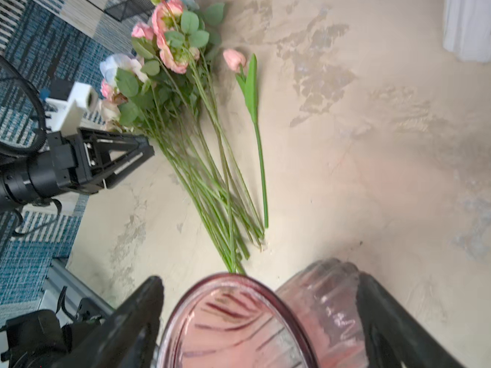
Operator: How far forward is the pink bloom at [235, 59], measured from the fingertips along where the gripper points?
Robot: 434 mm
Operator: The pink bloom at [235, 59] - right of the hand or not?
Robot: no
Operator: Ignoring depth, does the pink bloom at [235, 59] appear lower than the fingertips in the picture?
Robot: no
